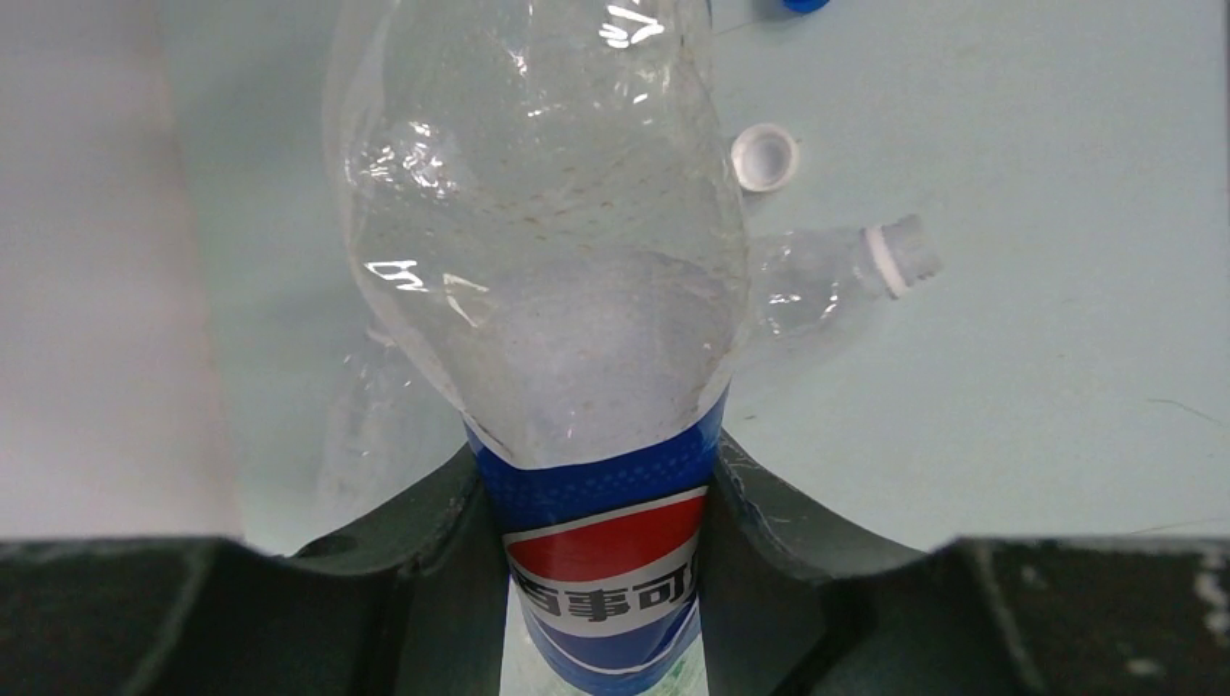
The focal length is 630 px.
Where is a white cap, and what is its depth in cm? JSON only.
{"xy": [766, 148], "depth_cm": 30.5}
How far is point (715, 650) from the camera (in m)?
0.096
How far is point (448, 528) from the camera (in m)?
0.080
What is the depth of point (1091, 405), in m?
0.255
